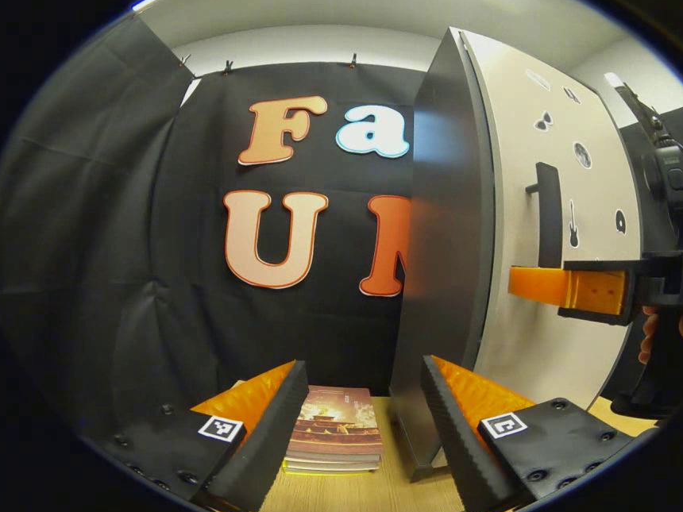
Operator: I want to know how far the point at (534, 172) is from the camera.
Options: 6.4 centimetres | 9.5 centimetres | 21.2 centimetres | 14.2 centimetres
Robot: 21.2 centimetres
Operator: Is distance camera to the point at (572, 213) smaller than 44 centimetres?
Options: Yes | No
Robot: Yes
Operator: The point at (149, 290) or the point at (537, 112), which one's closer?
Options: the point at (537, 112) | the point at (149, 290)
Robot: the point at (537, 112)
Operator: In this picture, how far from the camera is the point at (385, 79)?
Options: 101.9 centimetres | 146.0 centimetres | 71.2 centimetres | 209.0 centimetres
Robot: 71.2 centimetres
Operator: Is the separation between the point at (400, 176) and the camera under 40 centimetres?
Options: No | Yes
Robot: No
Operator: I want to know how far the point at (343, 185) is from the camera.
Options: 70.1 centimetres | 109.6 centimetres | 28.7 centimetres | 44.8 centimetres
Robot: 70.1 centimetres
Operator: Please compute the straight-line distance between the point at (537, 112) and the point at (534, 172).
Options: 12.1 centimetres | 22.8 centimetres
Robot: 12.1 centimetres
